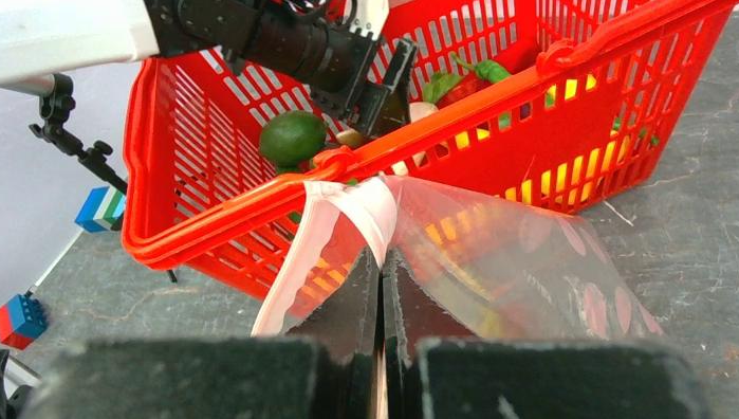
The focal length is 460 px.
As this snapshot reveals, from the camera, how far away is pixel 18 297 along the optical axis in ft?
2.111

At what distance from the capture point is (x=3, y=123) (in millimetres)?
690

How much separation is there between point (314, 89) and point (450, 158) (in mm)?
209

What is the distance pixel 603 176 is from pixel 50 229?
82.9 centimetres

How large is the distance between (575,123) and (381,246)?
0.844 ft

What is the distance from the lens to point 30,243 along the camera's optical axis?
29.60 inches

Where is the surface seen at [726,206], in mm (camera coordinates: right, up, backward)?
(335, 2, -411)

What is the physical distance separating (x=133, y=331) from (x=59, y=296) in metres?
0.174

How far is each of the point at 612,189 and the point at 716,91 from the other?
0.619ft

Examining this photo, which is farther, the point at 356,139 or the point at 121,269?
the point at 121,269

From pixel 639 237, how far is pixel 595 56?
0.774ft

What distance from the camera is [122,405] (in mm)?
32

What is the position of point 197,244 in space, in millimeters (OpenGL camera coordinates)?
(-108, -22, -291)

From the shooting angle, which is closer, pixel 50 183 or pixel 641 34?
pixel 641 34

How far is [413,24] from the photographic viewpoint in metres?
0.538

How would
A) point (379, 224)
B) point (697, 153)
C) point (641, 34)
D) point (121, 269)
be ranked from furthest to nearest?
point (121, 269) > point (697, 153) > point (641, 34) > point (379, 224)

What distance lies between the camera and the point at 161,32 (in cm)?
32.1

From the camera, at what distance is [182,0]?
313 mm

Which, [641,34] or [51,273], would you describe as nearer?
[641,34]

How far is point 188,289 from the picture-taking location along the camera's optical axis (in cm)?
58.5

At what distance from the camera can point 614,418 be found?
0.099 feet

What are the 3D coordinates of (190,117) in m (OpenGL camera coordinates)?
(-0.175, 0.090, -0.453)

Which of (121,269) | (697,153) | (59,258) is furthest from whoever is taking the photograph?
(59,258)
